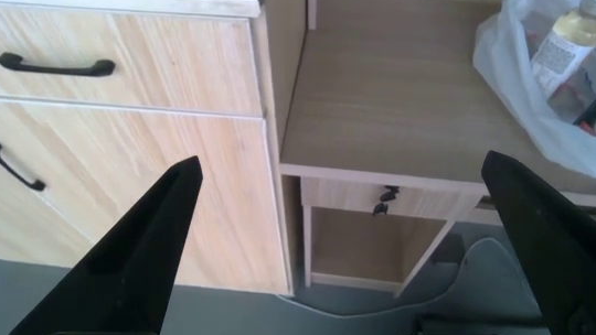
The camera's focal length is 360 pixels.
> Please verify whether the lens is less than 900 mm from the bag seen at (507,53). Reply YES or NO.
YES.
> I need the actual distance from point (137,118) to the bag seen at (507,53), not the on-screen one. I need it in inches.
The vector from point (137,118) to the bag seen at (507,53) has a length of 20.6 in.
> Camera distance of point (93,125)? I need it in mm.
Point (93,125) lies at roughly 464 mm from the camera.
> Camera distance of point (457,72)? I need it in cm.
The z-distance from the camera to point (457,72) is 62.7 cm.
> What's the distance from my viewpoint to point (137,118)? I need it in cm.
In camera coordinates, point (137,118) has a depth of 44.4 cm.
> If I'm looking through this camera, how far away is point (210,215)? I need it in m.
From the viewpoint of this photo, point (210,215) is 0.636 m away.
